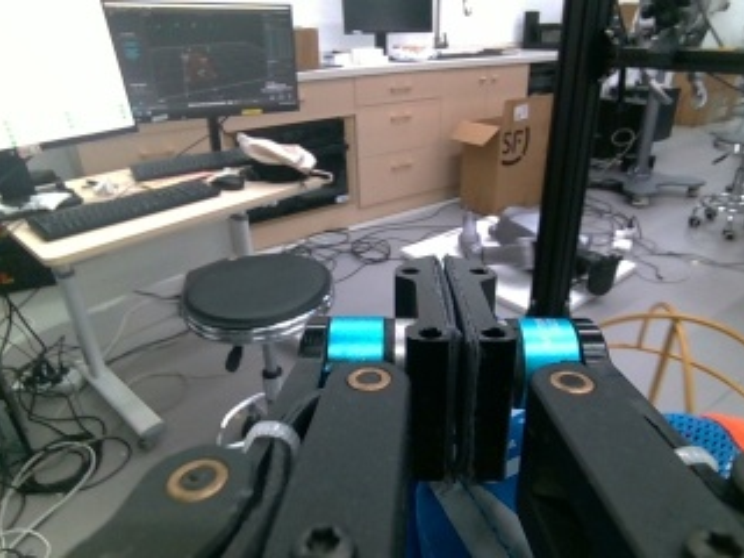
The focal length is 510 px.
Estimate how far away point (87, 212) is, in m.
1.23
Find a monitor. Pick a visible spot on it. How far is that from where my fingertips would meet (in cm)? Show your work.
Where the fingertips would meet: at (435, 312), depth ~ 11.4 cm
Monitor: at (198, 59), depth ~ 149.6 cm
Ahead = object depth - fingertip depth = 149.6 - 11.4 = 138.2 cm
Right of the fingertips ~ -58.8 cm
Down from the fingertips ~ -66.2 cm
Total distance = sqrt(ahead**2 + right**2 + down**2) = sqrt(138.2**2 + (-58.8)**2 + (-66.2)**2) = 164.1 cm
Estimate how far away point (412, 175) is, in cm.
297.9
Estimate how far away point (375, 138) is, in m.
2.75
